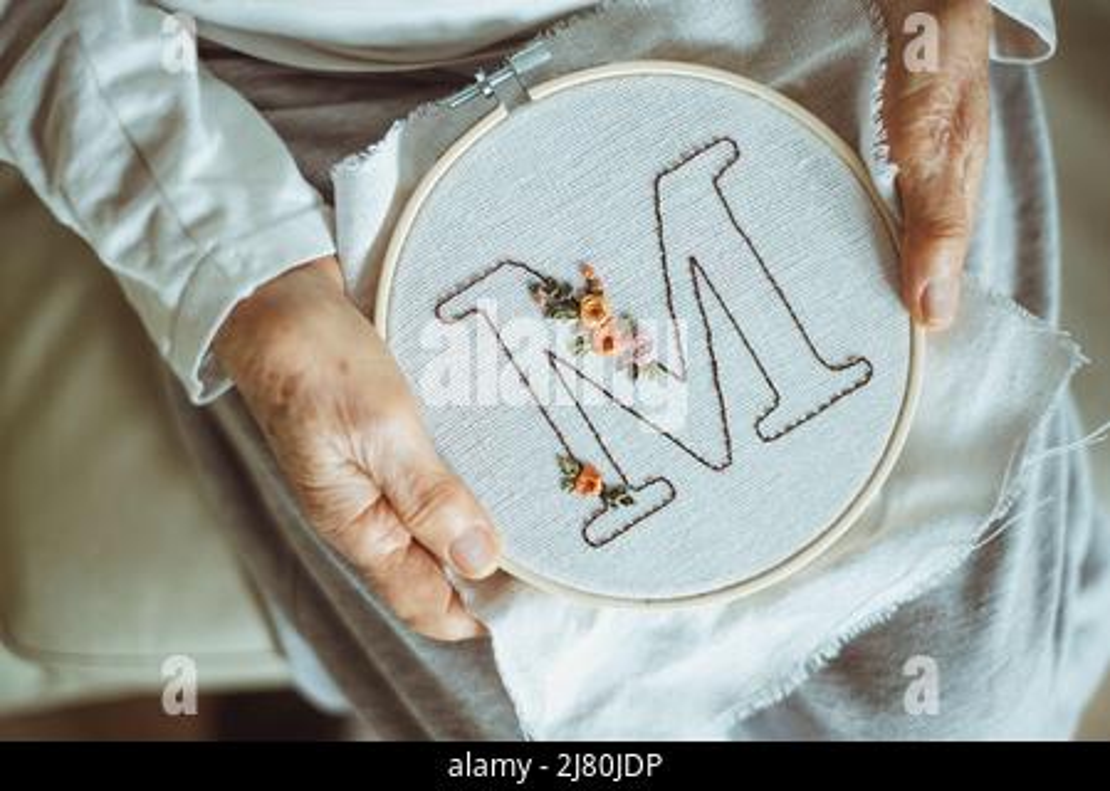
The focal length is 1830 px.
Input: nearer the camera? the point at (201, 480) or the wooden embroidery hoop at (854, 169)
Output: The wooden embroidery hoop at (854, 169).
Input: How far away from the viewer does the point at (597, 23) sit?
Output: Roughly 646 millimetres.
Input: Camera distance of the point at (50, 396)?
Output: Roughly 739 millimetres.
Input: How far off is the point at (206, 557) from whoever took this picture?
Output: Roughly 721 millimetres.
